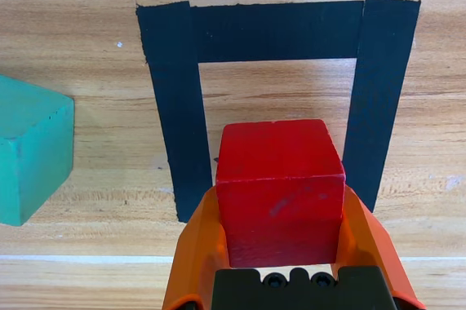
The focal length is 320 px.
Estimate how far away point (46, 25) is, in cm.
12.1
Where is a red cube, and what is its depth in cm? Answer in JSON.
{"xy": [278, 190], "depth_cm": 9.9}
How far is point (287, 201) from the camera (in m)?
0.101
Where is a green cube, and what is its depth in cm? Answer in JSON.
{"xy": [29, 159], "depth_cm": 11.4}
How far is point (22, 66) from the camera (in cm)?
12.9
